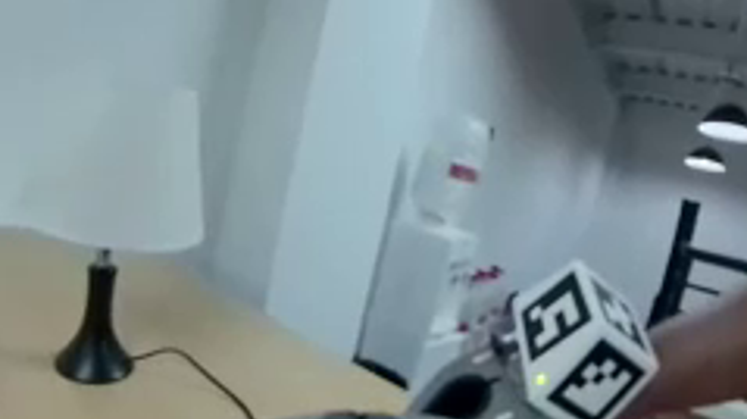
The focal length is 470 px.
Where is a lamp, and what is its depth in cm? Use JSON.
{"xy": [114, 182], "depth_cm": 44.0}
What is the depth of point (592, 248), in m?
4.248
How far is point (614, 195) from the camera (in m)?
4.177
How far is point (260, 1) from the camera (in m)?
1.322
